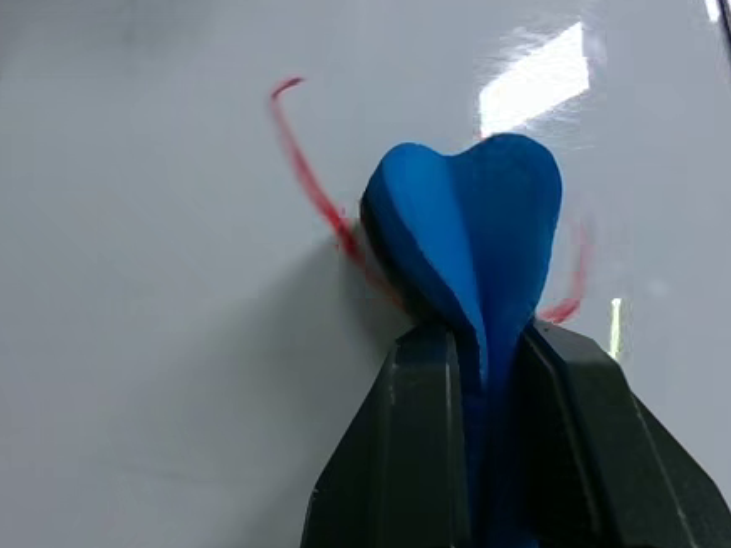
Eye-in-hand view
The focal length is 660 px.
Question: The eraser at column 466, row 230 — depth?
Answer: 98 millimeters

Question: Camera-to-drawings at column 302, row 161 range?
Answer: 117 millimeters

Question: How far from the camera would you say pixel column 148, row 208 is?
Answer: 112 millimeters

